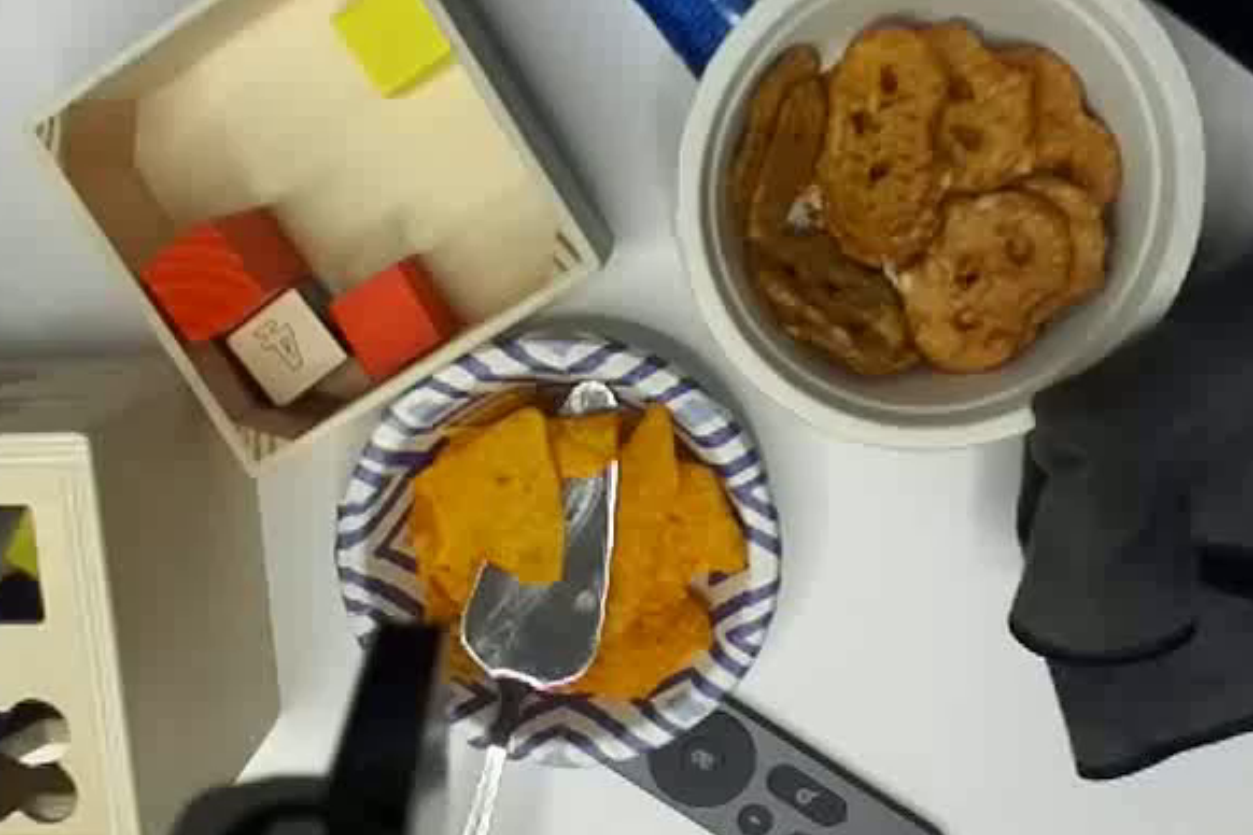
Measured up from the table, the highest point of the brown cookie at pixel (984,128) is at thirty-four millimetres.
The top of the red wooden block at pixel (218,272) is fifty-five millimetres above the table.
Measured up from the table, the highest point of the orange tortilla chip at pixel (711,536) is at thirty-three millimetres.
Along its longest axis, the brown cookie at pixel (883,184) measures seventy-three millimetres.
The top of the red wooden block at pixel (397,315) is thirty-two millimetres above the table.
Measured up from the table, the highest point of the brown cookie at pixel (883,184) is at thirty-three millimetres.
